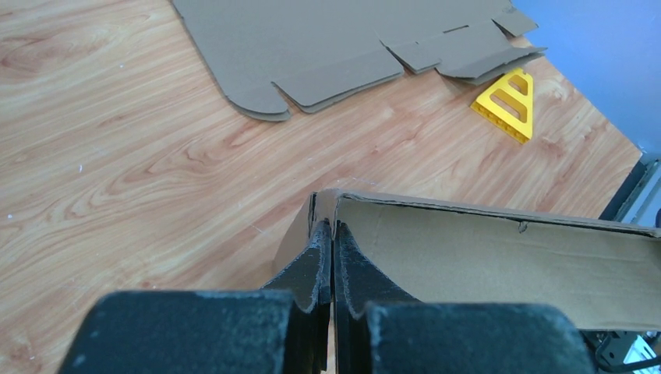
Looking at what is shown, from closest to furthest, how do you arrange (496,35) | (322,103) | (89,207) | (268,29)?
(89,207)
(322,103)
(268,29)
(496,35)

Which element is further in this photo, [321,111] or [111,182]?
[321,111]

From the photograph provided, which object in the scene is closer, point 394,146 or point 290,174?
point 290,174

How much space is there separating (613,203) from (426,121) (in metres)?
0.32

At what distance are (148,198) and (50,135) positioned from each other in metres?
0.11

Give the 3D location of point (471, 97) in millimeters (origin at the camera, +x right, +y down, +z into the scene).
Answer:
(200, -136, 495)

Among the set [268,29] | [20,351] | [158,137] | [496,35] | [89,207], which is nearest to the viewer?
[20,351]

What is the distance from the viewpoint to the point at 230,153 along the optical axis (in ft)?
1.18

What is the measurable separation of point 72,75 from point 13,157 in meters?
0.10

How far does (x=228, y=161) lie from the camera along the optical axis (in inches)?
14.03

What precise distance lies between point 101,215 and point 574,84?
75.4 centimetres

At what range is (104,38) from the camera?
37.1 centimetres

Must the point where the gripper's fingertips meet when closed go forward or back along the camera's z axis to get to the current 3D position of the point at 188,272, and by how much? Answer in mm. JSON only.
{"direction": "forward", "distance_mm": 156}

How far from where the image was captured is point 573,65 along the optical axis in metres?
0.60

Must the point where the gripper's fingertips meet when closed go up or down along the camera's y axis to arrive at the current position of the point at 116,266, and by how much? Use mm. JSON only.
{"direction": "down", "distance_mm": 50}

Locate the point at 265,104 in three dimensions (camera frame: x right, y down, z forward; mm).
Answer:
(-80, -96, 380)

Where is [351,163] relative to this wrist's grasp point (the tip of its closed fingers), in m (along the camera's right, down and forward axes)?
(0.018, -0.049, 0.246)

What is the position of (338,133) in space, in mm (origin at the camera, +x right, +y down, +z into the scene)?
(2, -68, 407)

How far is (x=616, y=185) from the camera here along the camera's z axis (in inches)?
20.00

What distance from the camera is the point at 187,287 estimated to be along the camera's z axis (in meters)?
0.30

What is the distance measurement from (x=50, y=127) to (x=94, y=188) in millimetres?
79

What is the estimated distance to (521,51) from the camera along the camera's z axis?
0.52 m

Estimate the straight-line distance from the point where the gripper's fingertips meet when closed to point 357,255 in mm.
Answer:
47

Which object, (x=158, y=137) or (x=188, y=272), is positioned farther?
(x=158, y=137)

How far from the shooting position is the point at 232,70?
0.39m

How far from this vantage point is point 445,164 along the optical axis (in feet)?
1.42

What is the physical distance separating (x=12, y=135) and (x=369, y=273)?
15.21 inches
